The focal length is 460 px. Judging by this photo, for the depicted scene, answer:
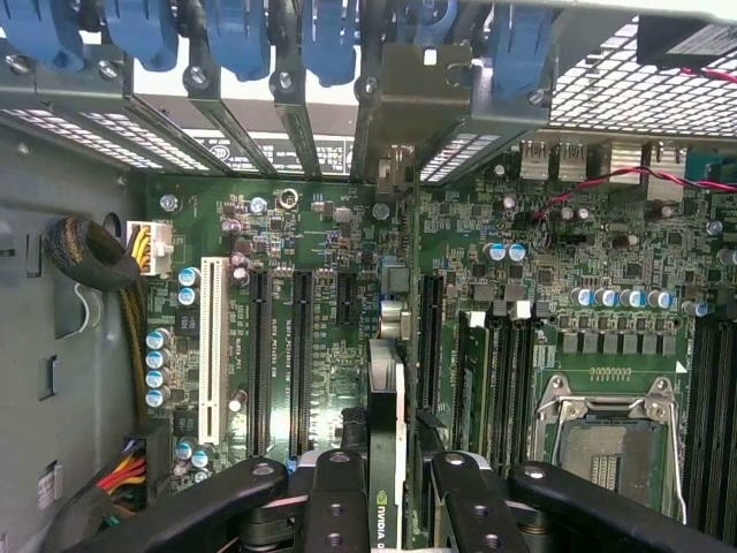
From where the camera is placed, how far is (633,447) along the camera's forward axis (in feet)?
0.760

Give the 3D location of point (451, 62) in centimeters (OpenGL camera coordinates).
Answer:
(1.9, 5.0, -10.3)

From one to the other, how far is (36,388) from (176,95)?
0.370ft

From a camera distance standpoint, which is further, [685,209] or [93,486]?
[685,209]

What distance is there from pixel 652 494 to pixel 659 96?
20.0cm

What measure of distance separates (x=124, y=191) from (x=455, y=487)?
0.189 meters

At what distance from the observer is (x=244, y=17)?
9.0 cm

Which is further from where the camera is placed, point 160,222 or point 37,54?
point 160,222

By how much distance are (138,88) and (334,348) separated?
0.144m

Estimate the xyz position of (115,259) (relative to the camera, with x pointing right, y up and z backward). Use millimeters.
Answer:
(-96, 8, -171)

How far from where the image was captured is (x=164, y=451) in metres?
0.208

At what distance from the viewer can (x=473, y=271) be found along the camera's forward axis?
0.731 feet

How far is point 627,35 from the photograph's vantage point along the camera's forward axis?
0.105 metres

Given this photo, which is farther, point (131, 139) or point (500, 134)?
point (131, 139)

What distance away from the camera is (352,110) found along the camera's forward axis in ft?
0.380

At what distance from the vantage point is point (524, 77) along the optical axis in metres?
0.101

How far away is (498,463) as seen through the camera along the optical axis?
0.227m

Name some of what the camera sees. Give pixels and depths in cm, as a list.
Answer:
- motherboard (311, 229): 21.8 cm
